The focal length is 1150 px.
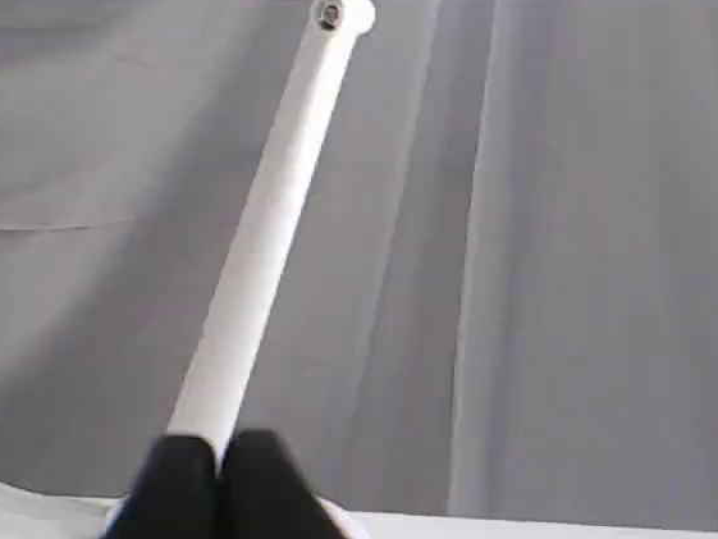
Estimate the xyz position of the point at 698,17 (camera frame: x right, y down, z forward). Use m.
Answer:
(0.401, -0.303, 1.446)

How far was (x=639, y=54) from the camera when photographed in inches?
56.98

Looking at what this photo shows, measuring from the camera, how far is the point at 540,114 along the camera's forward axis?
1.458 m

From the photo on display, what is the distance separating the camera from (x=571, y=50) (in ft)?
4.729

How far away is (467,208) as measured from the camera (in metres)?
1.488

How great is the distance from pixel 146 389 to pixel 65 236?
0.691ft

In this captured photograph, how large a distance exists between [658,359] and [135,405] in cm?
65.7

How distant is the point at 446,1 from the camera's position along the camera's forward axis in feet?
4.734

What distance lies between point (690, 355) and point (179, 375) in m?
0.639

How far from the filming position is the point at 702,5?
144.4 centimetres

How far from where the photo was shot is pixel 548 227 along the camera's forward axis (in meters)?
1.490

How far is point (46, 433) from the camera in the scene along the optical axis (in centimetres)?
136.6

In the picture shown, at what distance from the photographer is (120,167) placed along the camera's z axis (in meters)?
1.335

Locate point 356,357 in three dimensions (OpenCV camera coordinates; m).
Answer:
(-0.004, 0.114, 1.501)

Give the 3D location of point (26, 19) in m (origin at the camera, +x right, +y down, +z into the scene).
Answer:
(-0.382, -0.288, 1.289)

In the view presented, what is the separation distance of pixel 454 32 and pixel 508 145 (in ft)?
0.512

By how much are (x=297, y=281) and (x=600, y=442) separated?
43.7 centimetres

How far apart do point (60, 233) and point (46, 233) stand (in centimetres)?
1.7
